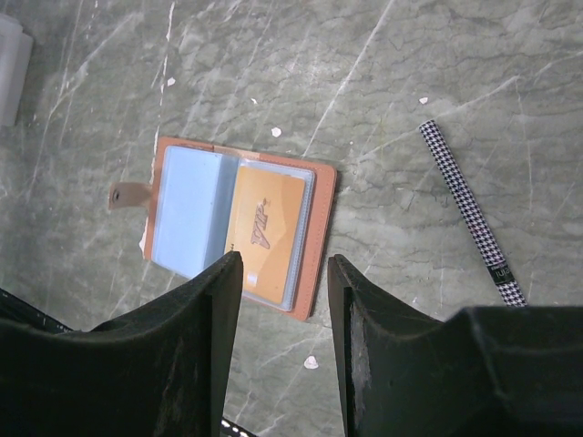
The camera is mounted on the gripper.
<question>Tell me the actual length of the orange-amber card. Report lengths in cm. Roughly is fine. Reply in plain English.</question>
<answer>It's 8 centimeters long.</answer>
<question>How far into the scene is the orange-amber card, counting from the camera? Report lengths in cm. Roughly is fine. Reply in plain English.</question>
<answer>The orange-amber card sits about 24 centimeters away.</answer>
